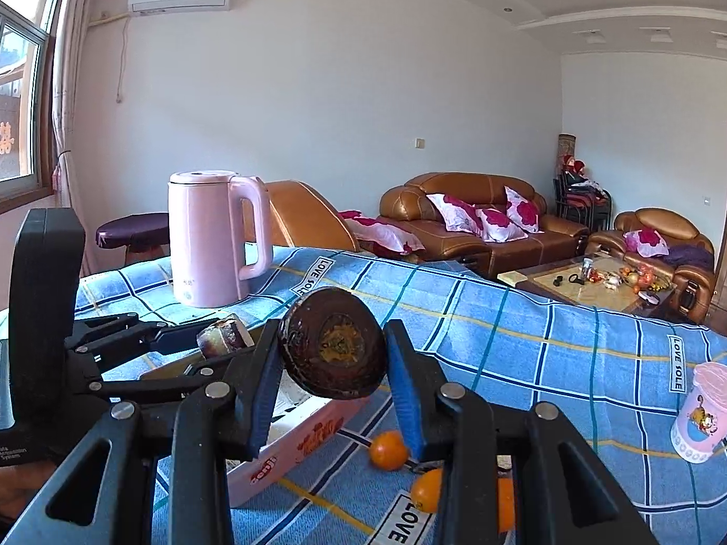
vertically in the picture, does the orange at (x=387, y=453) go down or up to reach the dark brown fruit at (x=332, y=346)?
up
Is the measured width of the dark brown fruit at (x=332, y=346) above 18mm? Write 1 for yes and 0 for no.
1
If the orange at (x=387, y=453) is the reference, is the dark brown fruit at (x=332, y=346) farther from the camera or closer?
closer
